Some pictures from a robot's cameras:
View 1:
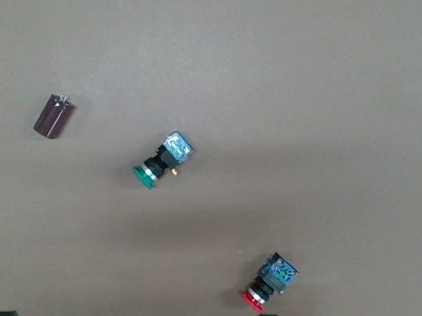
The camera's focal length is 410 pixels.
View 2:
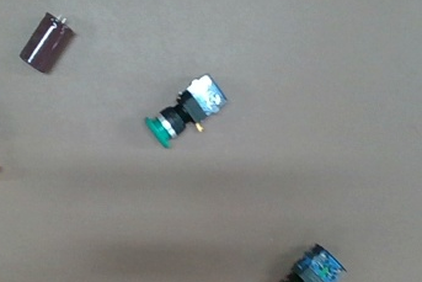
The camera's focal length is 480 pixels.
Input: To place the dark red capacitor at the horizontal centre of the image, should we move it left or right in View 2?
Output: right
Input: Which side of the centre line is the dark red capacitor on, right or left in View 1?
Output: left
